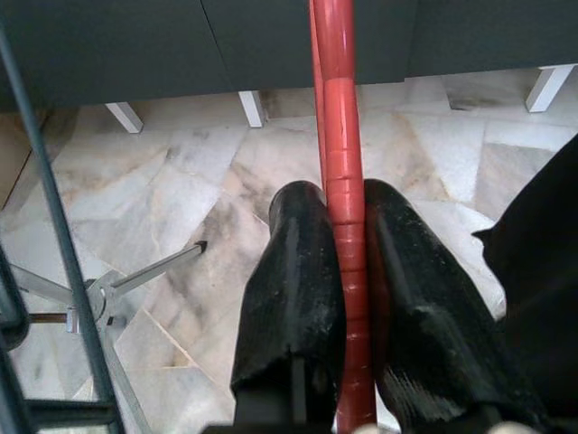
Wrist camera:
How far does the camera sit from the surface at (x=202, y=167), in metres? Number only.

1.077

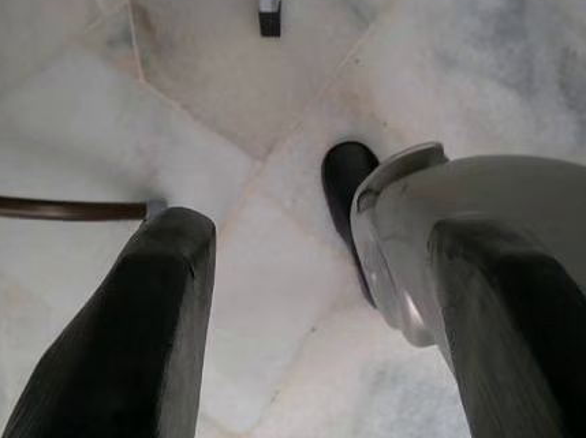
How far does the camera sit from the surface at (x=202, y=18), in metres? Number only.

0.607

